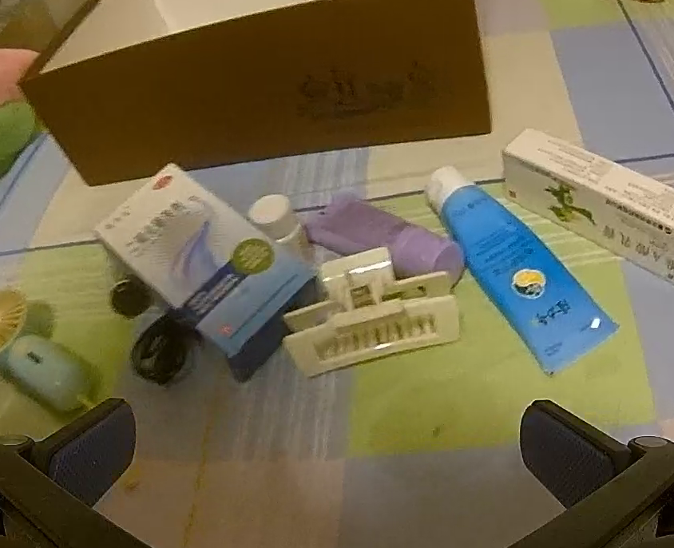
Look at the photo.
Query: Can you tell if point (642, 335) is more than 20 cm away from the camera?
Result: yes
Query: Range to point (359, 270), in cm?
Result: around 29.2 cm
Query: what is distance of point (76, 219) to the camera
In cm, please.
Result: around 46.7 cm
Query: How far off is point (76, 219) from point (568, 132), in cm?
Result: around 38.9 cm
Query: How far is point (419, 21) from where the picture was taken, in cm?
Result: around 33.0 cm
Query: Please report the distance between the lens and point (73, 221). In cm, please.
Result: around 46.6 cm
